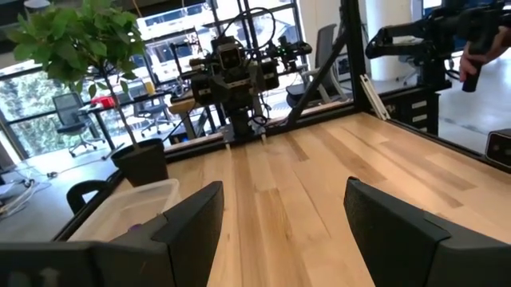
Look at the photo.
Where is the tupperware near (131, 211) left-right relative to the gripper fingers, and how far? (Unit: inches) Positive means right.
-8.6
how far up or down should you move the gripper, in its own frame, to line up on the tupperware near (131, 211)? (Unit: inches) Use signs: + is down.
+7.4
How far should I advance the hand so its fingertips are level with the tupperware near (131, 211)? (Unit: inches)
10.3
